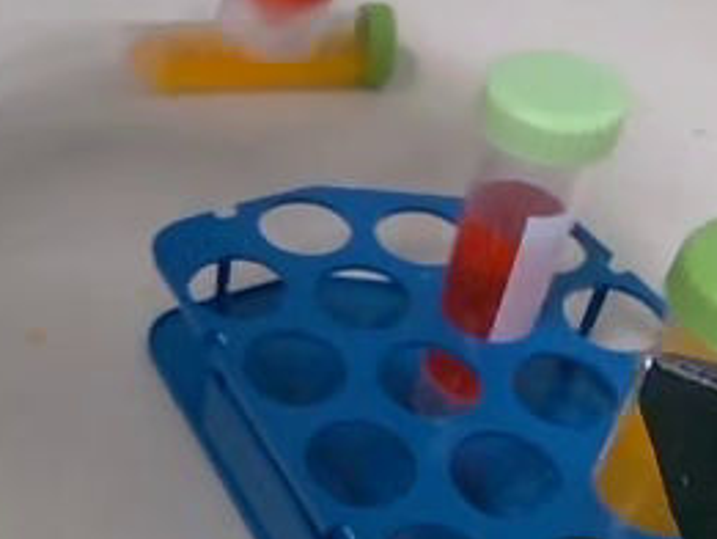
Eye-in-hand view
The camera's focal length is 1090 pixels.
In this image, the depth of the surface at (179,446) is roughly 32 cm.
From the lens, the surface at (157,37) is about 45 cm away.
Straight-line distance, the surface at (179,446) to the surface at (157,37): 21 cm.
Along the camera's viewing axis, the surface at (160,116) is 44 cm out.
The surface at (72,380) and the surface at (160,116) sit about 15 cm from each other.
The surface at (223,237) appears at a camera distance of 33 cm.
